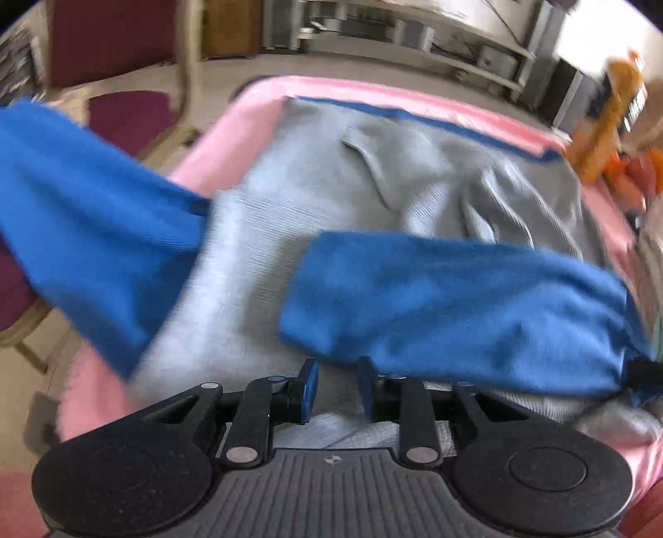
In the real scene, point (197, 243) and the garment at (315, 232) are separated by 8.7cm, point to point.
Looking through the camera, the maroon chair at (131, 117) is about 26.4cm away.
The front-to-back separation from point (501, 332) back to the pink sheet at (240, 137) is 14.0cm.
